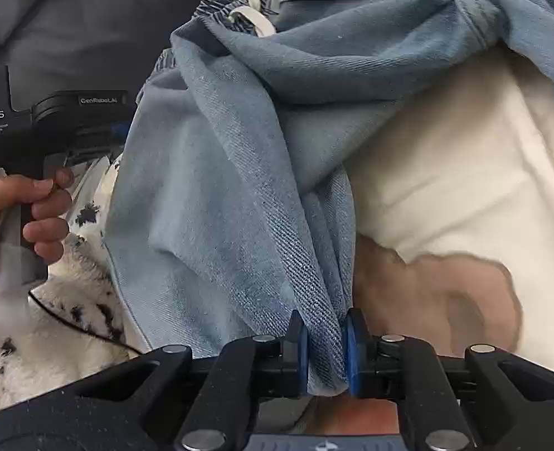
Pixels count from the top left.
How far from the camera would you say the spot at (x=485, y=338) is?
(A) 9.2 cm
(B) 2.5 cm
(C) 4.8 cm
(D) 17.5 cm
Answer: D
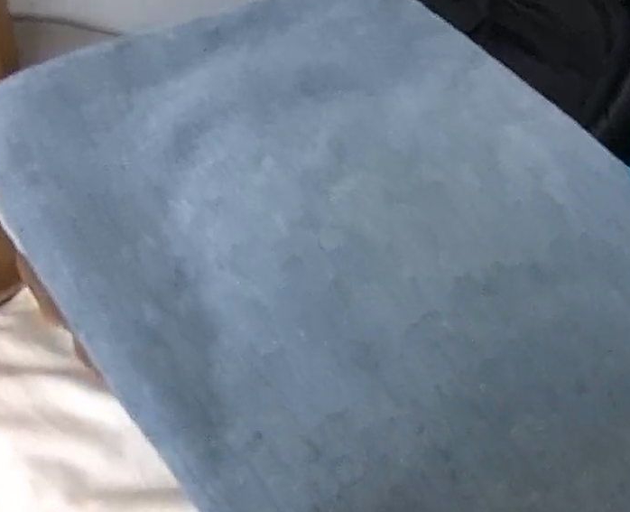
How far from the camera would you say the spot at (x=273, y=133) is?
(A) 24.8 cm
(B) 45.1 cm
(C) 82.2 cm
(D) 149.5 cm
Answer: A
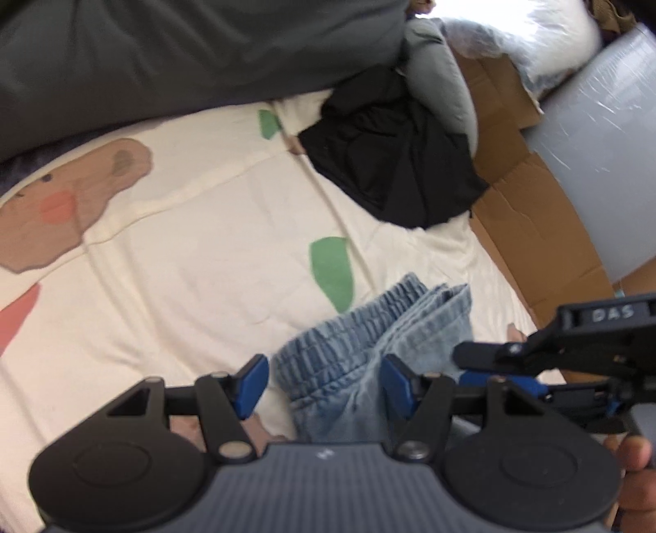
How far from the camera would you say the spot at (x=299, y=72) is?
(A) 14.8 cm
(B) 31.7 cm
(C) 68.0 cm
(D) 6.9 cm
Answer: B
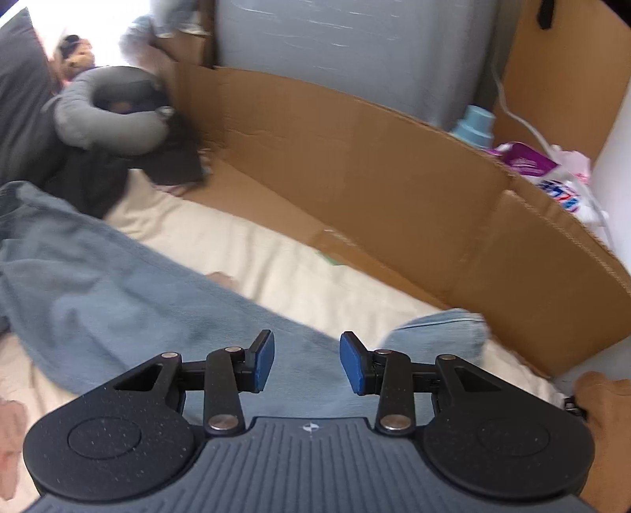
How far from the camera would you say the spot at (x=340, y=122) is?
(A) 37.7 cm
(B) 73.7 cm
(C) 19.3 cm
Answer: A
